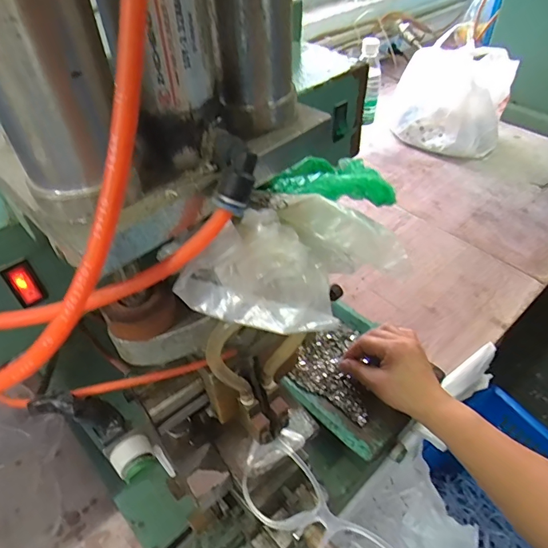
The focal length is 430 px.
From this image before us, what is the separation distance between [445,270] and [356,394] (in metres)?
0.34

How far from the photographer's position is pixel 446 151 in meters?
0.97

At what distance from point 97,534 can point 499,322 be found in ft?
1.98

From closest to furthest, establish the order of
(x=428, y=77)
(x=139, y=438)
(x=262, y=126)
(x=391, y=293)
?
(x=262, y=126)
(x=139, y=438)
(x=391, y=293)
(x=428, y=77)

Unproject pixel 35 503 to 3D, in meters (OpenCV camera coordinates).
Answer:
(-0.268, 0.257, 0.477)

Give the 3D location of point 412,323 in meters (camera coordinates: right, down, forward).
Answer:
(0.214, 0.077, 0.660)

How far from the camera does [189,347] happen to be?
22.6 cm

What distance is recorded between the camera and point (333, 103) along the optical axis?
321mm

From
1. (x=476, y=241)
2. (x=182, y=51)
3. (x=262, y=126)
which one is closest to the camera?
(x=182, y=51)

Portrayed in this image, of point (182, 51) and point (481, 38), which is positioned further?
point (481, 38)

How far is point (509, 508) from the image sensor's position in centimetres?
40.1

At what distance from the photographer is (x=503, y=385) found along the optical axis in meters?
1.47

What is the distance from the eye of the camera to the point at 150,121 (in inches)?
6.28

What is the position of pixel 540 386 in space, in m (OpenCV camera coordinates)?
(0.880, 0.371, 1.405)

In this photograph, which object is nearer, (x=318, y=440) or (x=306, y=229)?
(x=306, y=229)

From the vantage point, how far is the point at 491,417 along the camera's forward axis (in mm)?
896

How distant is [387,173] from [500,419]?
580 mm

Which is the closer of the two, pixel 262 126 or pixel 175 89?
pixel 175 89

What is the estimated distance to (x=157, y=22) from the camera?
135 millimetres

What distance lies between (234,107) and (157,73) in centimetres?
4.8

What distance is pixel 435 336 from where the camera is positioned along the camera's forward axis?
2.063 feet

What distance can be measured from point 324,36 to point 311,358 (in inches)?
37.77

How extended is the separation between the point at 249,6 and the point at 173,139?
0.06 m
